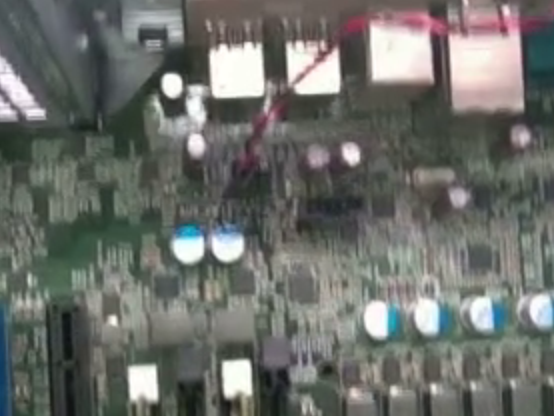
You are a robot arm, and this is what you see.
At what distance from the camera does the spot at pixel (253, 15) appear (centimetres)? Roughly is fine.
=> 18 centimetres
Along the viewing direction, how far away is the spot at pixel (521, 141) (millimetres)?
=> 198 millimetres
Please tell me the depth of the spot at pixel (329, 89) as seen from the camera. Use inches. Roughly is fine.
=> 7 inches
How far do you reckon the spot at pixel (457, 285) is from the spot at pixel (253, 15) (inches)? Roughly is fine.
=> 3 inches
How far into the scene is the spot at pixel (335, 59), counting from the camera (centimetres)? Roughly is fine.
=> 19 centimetres
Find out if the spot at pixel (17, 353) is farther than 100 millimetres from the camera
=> Yep
